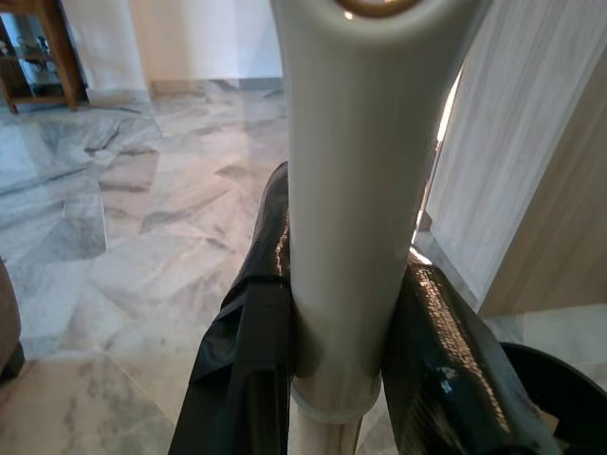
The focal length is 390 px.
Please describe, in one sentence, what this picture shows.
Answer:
The picture shows a close view of a pale cylindrical pole between the black fingers of a gripper, above a marble-patterned floor in an indoor room.
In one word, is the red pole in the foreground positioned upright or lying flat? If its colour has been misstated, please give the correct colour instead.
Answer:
White
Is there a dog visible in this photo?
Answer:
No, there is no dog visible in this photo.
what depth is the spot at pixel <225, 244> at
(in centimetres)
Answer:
About 121.0 cm
